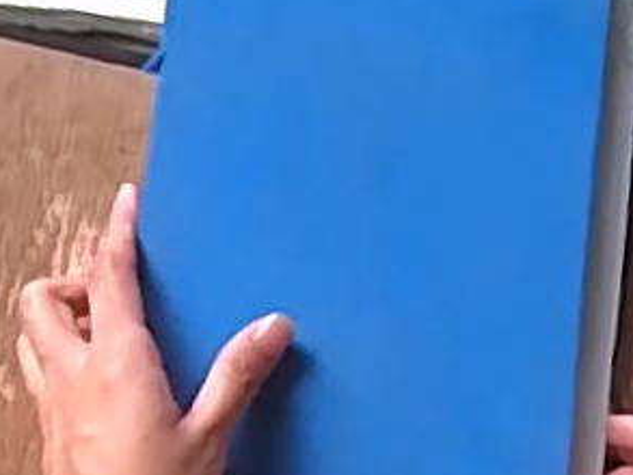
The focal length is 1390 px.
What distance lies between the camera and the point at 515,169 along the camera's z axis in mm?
472

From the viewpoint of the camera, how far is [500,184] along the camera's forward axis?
472 millimetres

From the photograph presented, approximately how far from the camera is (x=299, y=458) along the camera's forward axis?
456 millimetres

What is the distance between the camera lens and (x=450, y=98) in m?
0.478

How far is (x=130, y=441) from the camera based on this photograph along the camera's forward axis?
16.37 inches

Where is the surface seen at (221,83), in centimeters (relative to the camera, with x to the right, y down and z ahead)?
(-3.2, -5.2, 47.9)

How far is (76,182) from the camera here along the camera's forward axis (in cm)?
51.1

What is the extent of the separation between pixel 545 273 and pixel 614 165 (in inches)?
1.74

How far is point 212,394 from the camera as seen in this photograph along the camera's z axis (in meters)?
0.442

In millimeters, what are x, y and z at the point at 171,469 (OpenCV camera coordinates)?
(-43, 70, 415)

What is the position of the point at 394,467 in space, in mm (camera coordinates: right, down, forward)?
(26, 76, 455)

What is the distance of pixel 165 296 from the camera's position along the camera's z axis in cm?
46.5

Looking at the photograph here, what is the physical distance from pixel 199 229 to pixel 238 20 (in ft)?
0.240

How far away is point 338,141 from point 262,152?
0.026 meters

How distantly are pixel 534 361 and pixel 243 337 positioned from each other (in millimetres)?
96

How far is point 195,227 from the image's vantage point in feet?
1.540
